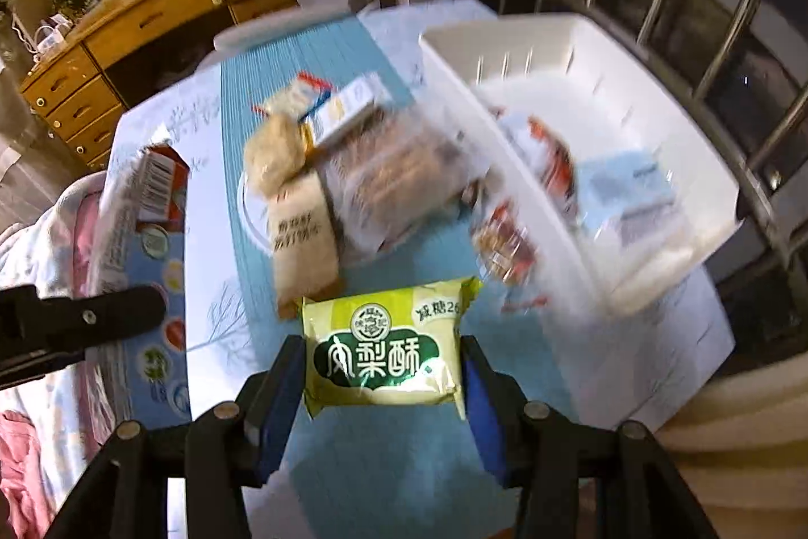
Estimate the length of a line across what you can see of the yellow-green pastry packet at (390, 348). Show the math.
Actual span ≈ 3.9 cm
Edge pixels: (390, 290), (391, 405)
Span in pixels = sqrt((391 - 390)^2 + (405 - 290)^2) = 115 px
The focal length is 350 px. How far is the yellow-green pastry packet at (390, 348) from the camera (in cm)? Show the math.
Depth = focal length * actual span / span in pixels = 350 * 3.9 / 115 = 11.9 cm
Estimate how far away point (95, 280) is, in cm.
11.8
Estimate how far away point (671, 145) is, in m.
0.28
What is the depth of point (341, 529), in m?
0.21
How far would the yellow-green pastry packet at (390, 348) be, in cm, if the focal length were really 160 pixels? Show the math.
Depth = focal length * actual span / span in pixels = 160 * 3.9 / 115 = 5.4 cm
